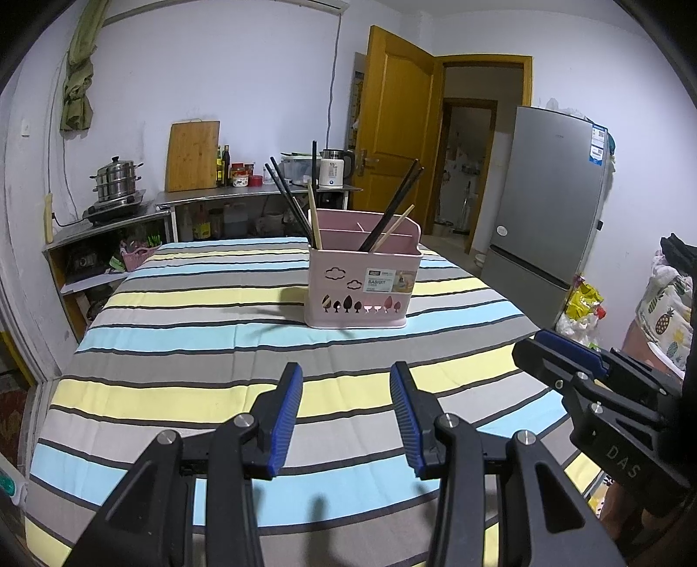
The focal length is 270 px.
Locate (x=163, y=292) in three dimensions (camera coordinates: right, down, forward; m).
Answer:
(-0.304, -0.012, 0.375)

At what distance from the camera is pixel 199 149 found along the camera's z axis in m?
1.23

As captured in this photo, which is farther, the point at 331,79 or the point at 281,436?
the point at 331,79

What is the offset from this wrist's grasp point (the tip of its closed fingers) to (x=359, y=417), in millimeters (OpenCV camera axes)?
(14, 77, 109)

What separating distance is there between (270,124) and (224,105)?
1.146ft

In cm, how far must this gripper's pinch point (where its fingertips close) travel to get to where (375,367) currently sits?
17.8

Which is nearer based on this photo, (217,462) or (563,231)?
(217,462)

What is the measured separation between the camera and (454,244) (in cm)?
327.9

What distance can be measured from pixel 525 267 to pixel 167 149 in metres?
2.05

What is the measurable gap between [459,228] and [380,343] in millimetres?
3952

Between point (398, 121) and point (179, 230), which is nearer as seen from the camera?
point (179, 230)

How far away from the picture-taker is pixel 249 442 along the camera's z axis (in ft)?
0.22

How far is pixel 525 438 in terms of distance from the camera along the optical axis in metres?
0.06

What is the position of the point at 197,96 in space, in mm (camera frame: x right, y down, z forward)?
(-884, -1217, 1071)

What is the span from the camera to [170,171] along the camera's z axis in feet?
3.94

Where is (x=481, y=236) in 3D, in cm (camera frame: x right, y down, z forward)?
(165.3, -76.7, 288.4)

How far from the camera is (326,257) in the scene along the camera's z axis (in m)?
0.31

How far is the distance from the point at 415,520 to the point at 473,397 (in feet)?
0.52

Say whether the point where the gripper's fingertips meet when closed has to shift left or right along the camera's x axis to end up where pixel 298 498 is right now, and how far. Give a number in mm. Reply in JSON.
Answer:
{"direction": "left", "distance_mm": 35}

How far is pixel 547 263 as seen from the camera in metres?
0.96

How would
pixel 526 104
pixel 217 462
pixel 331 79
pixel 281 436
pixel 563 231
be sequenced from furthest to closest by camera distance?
pixel 331 79
pixel 526 104
pixel 563 231
pixel 281 436
pixel 217 462

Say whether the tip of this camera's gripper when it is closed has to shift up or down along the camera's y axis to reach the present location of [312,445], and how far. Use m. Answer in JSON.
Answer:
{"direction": "down", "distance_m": 0.092}

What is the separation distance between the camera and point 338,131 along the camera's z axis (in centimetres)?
172.3

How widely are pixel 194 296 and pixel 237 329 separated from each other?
0.12 meters

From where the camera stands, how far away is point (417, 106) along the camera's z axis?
5.161 ft

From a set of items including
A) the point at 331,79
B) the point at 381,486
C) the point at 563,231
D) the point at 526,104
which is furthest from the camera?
the point at 331,79

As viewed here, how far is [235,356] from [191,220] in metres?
1.40
